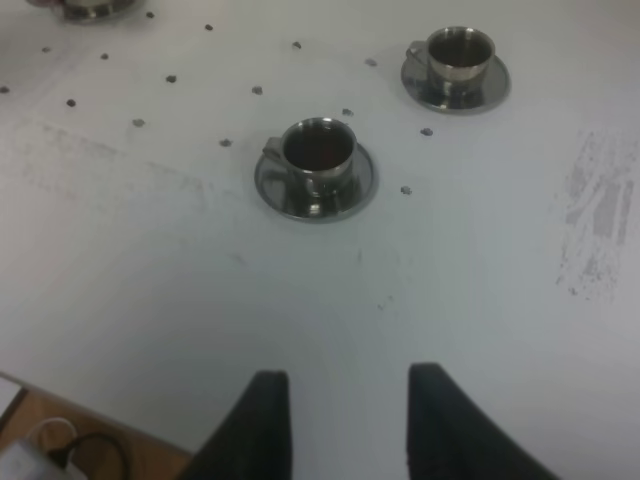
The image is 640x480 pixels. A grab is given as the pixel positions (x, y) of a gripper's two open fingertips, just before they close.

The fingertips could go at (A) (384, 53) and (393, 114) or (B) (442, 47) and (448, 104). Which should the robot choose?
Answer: B

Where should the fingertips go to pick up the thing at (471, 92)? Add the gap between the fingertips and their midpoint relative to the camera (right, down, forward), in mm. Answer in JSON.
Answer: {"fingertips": [[396, 66], [496, 62]], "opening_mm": 89, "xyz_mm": [115, -161, 542]}

